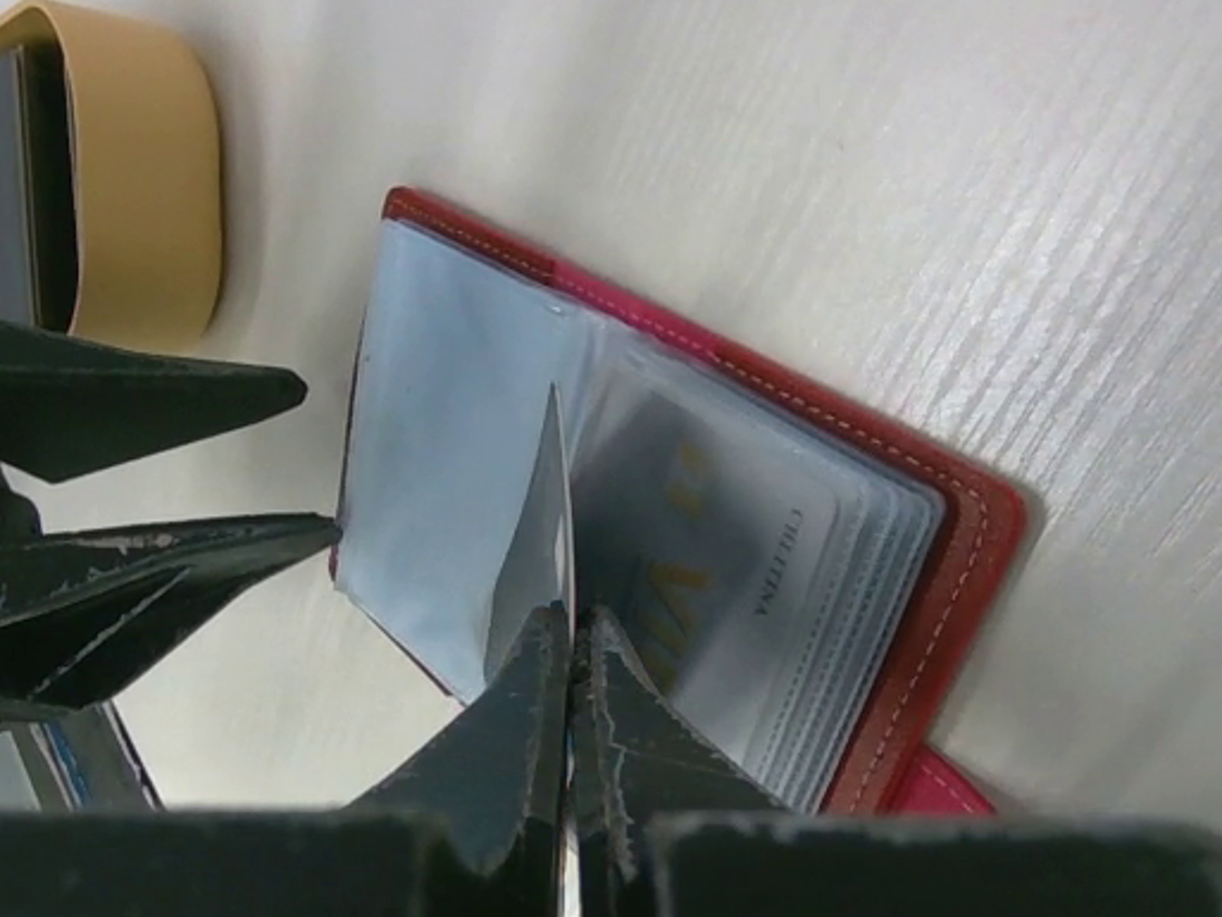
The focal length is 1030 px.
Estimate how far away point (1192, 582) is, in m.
0.12
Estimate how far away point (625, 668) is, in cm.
11.5
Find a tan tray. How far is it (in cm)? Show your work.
Pixel: (144, 110)
Opposite edges: (22, 1), (206, 323)
Apparent size = √((206 - 22)² + (323 - 1)²) = 371 px
True size ≈ 10.2 cm
Distance from the camera = focal length × true size / apparent size = 1030 × 10.2 / 371 = 28.3 cm
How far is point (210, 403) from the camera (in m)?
0.25
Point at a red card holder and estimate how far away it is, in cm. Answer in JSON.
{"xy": [894, 777], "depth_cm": 15.0}
